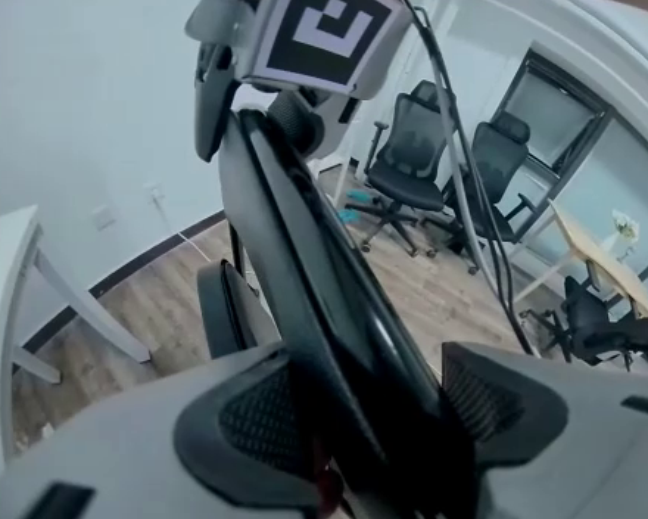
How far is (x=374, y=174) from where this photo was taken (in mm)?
1262

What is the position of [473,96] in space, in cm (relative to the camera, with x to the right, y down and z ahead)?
(117.5, -135.9, 126.6)

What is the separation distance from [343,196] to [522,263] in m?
2.008

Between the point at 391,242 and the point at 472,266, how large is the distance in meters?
0.772

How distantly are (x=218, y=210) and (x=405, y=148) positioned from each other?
1389 mm

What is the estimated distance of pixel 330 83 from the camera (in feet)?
0.367

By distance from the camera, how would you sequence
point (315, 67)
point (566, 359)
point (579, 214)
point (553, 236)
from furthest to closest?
point (553, 236) > point (579, 214) > point (566, 359) > point (315, 67)

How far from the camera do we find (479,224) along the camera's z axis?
4.170 feet

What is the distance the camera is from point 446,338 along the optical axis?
3.872 ft

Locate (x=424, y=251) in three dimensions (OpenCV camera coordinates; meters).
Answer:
(0.799, -0.056, 1.641)

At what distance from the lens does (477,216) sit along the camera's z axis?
4.296 ft

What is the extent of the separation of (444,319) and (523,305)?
943 millimetres

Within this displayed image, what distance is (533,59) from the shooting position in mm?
902

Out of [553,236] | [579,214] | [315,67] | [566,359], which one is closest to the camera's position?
[315,67]

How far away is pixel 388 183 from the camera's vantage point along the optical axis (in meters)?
1.231

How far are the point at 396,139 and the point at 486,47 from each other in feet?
3.693

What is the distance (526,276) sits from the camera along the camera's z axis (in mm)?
1684

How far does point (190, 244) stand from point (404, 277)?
135.8cm

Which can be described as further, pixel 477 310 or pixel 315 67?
pixel 477 310

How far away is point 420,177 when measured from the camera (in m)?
1.519

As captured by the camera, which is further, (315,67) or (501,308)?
(501,308)

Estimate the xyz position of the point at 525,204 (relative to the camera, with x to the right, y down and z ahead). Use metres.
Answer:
(1.508, -0.403, 1.210)

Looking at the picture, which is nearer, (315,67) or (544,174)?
(315,67)
